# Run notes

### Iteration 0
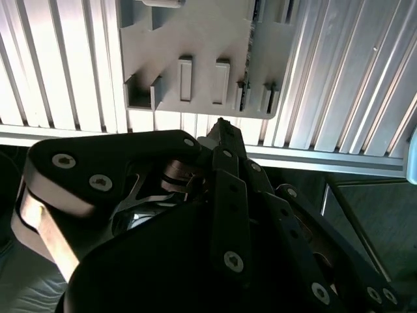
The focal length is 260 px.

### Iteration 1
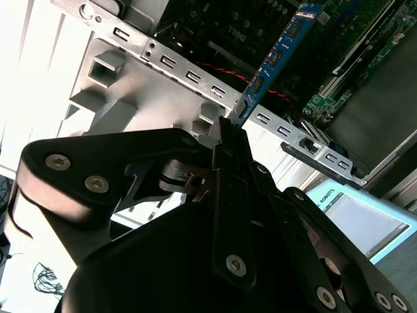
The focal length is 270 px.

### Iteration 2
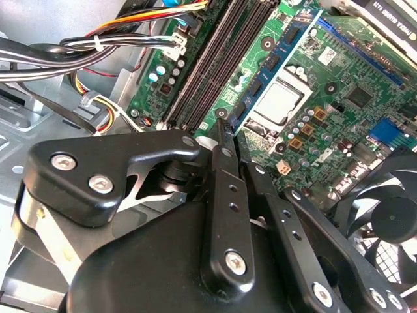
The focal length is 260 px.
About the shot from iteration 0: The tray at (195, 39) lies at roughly 31 cm from the camera.
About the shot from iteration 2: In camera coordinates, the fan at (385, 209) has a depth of 20 cm.
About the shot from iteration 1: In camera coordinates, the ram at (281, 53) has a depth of 15 cm.
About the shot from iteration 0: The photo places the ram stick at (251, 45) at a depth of 31 cm.
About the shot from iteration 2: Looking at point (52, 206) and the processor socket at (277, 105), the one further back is the processor socket at (277, 105).
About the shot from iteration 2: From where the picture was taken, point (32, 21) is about 23 cm away.
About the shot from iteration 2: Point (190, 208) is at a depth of 9 cm.
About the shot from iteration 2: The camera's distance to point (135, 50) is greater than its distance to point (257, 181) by 12 cm.
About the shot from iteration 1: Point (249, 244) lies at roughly 8 cm from the camera.
